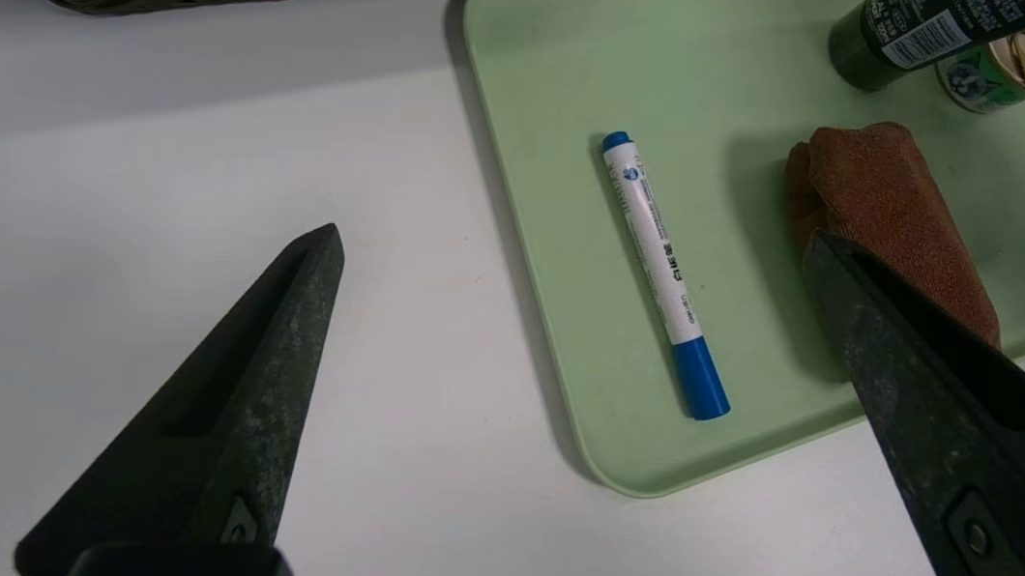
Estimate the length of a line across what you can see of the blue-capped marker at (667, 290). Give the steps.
True size ~ 14.3 cm
Opposite edges: (611, 133), (713, 417)
Apparent size = sqrt((713 - 611)**2 + (417 - 133)**2) = 302 px
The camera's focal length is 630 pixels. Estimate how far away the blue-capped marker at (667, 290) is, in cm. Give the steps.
Distance from the camera = focal length * true size / apparent size = 630 * 14.3 / 302 = 29.8 cm
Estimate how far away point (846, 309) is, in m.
0.110
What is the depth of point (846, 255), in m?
0.112
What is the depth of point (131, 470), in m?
0.069
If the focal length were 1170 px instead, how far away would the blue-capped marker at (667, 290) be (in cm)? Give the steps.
Distance from the camera = focal length * true size / apparent size = 1170 * 14.3 / 302 = 55.4 cm
